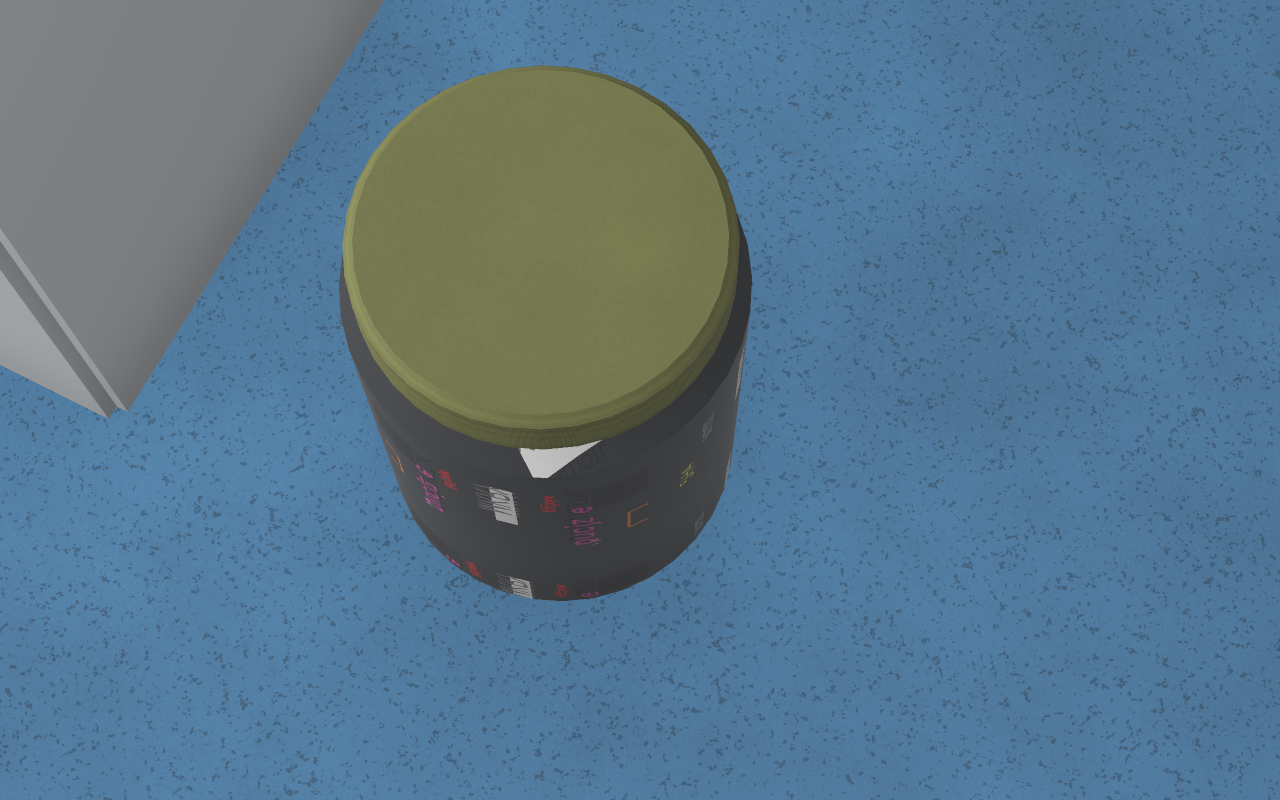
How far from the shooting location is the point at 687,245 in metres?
0.37

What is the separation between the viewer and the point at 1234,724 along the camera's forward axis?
1.509ft

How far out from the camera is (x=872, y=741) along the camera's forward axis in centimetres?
45.9

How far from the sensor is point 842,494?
478 mm

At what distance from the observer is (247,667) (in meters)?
0.47

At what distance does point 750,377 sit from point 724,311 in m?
0.12

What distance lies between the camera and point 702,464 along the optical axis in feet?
1.37

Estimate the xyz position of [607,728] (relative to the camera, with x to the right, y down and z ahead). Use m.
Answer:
(-0.007, 0.072, 0.460)

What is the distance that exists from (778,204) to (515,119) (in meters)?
0.13

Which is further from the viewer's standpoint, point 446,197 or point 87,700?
point 87,700

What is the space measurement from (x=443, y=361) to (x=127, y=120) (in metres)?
0.10

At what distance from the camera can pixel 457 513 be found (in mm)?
417

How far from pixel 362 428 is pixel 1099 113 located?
0.637ft

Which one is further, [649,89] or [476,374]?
[649,89]

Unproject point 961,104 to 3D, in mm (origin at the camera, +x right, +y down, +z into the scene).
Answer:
(79, -72, 512)

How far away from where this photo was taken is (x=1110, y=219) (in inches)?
19.74

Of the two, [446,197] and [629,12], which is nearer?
[446,197]
